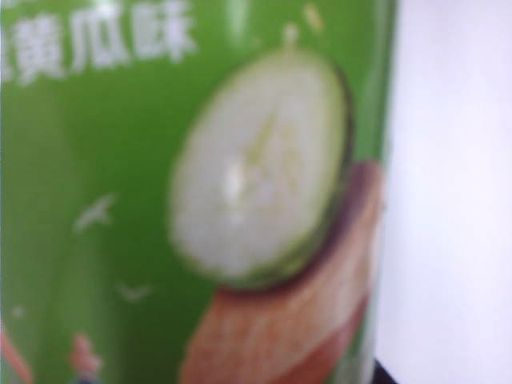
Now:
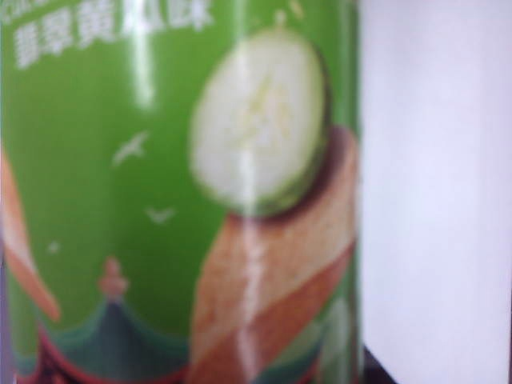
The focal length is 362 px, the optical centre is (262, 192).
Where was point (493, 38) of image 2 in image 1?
out of view
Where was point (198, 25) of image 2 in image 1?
moved
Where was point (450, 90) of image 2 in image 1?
out of view
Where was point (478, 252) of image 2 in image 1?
out of view
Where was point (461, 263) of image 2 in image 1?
out of view
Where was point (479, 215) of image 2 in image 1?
out of view
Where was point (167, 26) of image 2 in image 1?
moved
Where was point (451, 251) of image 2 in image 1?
out of view
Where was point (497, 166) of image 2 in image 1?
out of view
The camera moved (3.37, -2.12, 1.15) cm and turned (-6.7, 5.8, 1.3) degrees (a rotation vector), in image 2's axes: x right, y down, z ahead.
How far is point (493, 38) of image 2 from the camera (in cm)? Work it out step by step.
In image 1: out of view, so can't triangulate
Estimated depth ≈ 27.1 cm
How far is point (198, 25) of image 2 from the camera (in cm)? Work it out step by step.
In image 1: it moved, so can't triangulate
Estimated depth ≈ 5.6 cm
